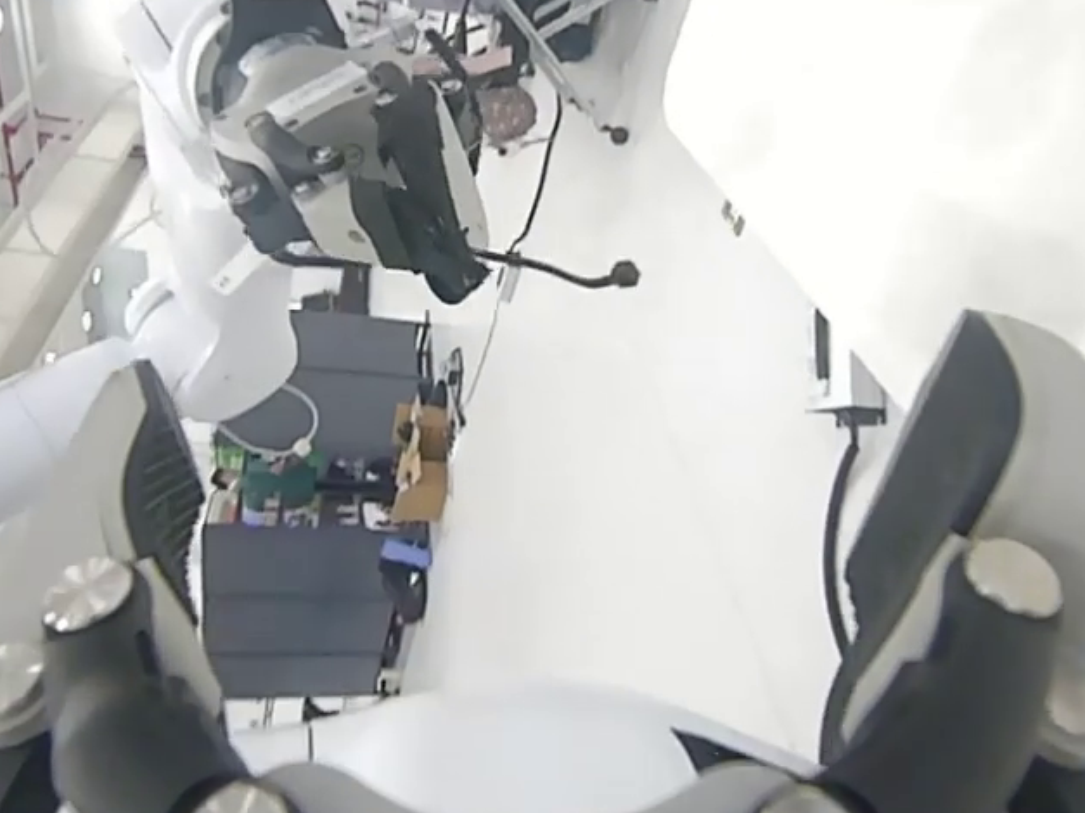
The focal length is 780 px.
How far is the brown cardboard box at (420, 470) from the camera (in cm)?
471.4
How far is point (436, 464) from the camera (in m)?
4.776
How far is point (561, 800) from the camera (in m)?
0.367
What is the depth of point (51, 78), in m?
6.527
